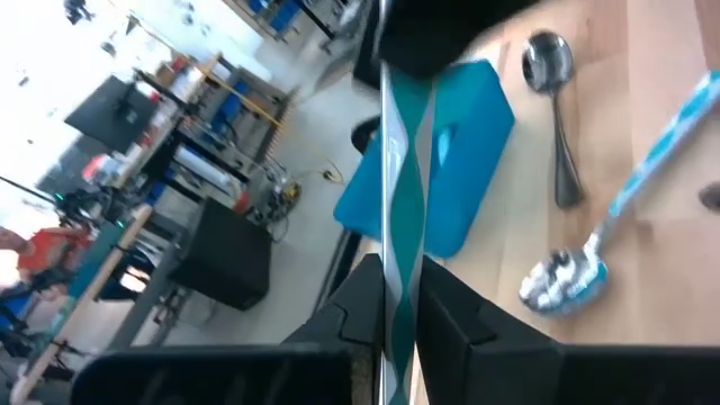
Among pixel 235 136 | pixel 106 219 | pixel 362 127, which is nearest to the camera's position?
pixel 362 127

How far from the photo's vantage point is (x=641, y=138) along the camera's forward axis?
257 mm

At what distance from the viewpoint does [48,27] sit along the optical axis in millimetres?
3651

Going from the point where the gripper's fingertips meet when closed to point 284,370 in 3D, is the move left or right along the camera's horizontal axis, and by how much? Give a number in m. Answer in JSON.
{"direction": "left", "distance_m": 0.018}

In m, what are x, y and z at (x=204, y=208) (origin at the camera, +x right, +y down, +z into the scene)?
(-1.045, 0.018, 2.389)

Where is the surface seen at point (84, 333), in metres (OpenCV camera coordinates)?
(-1.843, 0.846, 2.386)

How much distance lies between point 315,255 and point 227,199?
159.0 cm

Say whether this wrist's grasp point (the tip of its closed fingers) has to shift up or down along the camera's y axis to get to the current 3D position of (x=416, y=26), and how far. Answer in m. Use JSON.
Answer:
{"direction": "up", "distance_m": 0.051}

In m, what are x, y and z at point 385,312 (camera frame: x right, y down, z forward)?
(0.005, 0.024, 0.084)

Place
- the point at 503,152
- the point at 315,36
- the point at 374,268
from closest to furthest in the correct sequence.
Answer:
the point at 374,268 < the point at 503,152 < the point at 315,36

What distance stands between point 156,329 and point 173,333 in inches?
5.60

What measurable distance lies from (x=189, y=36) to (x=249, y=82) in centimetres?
119.2

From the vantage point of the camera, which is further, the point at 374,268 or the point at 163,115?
the point at 163,115

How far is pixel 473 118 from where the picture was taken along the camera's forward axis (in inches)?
12.33

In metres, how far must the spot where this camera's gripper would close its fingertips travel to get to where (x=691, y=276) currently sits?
0.19

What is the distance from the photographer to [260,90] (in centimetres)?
475.2

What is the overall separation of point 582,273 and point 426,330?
0.18 m

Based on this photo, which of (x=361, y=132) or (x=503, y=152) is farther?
(x=361, y=132)

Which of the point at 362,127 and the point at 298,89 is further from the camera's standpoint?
the point at 298,89

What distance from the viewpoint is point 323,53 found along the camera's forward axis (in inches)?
180.00

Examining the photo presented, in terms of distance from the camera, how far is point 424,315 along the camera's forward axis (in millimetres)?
86

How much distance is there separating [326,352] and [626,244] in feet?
0.84

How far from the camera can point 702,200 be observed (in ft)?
0.69

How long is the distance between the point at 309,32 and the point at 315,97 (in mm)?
2013

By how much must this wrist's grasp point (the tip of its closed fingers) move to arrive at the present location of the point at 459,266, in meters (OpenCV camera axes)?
(0.072, 0.032, 0.202)

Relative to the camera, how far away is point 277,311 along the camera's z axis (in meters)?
2.16

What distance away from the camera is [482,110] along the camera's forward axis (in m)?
0.32
